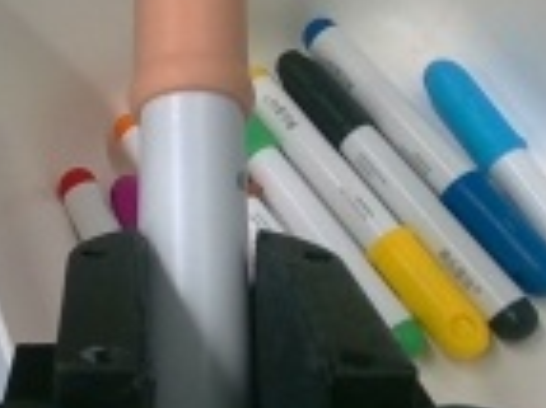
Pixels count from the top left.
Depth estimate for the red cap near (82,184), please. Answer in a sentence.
The red cap near (82,184) appears at a camera distance of 29.8 centimeters.
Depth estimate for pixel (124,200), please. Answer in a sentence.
Pixel (124,200) appears at a camera distance of 30.2 centimeters.
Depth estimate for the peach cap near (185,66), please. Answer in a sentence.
The peach cap near (185,66) appears at a camera distance of 10.0 centimeters.
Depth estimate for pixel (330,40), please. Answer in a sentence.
Pixel (330,40) appears at a camera distance of 32.9 centimeters.
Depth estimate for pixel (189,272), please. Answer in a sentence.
Pixel (189,272) appears at a camera distance of 9.4 centimeters.
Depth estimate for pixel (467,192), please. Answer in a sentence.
Pixel (467,192) appears at a camera distance of 29.5 centimeters.
